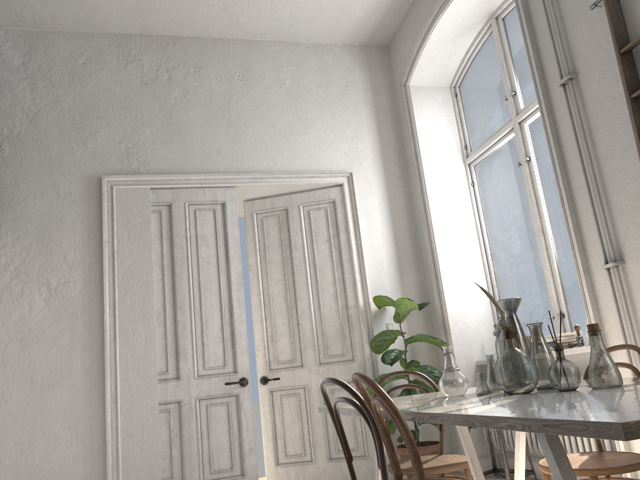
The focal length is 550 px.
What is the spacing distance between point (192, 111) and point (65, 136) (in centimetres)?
117

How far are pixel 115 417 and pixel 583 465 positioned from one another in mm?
3596

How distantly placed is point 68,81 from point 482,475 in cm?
486

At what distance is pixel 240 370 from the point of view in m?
4.90

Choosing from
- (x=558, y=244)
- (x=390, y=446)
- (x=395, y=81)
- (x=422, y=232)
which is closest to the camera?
(x=390, y=446)

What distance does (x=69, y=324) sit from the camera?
4.65m

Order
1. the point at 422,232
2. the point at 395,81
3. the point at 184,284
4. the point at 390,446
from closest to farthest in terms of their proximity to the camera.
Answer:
the point at 390,446
the point at 184,284
the point at 422,232
the point at 395,81

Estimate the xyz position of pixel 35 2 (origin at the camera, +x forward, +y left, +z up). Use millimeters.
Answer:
(4924, 2529, 2150)

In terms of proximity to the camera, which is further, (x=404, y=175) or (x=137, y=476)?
(x=404, y=175)

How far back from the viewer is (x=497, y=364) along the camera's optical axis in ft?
6.77

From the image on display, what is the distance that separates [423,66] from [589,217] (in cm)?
278

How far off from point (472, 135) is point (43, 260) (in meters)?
4.13

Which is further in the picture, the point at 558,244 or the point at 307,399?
the point at 307,399

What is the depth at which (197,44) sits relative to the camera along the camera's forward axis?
5621mm

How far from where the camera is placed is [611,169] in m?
3.10

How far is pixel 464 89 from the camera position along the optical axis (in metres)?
5.59

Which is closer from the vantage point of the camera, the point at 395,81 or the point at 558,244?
the point at 558,244

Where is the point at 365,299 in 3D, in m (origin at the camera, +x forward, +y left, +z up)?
(5.31, -0.43, -0.52)

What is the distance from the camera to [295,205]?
18.5ft

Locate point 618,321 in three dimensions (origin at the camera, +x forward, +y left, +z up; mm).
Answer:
(3055, -1645, -423)

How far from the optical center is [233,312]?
502 centimetres

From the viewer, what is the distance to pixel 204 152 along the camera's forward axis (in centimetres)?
534

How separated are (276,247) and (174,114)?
163 centimetres
